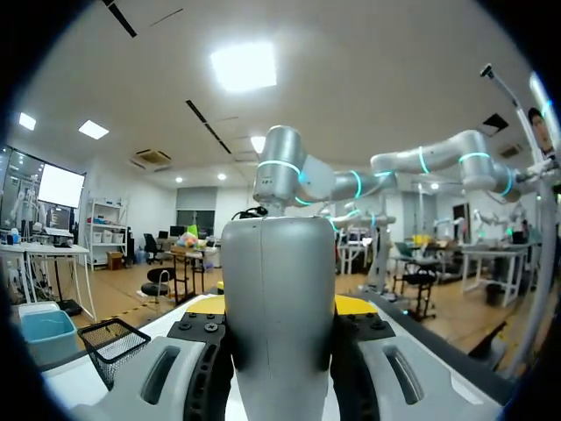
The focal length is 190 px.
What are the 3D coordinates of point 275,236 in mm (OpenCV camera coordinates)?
(-3, 7, 69)

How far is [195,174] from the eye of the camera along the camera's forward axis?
4.355 m

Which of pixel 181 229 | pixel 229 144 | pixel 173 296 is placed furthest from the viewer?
pixel 181 229

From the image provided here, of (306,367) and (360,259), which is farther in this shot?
(360,259)

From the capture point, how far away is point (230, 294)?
7.4 centimetres

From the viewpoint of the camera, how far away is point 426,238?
11.416 ft

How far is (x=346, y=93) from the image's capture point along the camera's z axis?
5.799 feet

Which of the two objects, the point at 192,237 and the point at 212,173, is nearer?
the point at 192,237

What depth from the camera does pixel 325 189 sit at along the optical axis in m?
0.452

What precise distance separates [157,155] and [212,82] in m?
2.527

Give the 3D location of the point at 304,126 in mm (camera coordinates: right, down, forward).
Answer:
(302, -1380, 2599)

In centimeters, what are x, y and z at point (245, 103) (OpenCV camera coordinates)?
(-50.3, -145.9, 204.4)

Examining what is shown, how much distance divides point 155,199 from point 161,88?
4.239m

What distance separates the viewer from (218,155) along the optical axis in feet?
11.664

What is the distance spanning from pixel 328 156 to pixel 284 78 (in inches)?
85.49

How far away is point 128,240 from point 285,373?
17.571ft

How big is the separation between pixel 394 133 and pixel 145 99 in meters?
3.698

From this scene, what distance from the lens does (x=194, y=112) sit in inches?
81.70

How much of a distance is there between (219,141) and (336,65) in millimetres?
2359

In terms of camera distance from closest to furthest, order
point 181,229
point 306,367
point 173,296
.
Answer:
point 306,367 < point 173,296 < point 181,229

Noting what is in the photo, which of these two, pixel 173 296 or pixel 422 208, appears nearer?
pixel 173 296

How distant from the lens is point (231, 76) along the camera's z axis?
1451 millimetres

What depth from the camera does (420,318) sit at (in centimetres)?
147.3
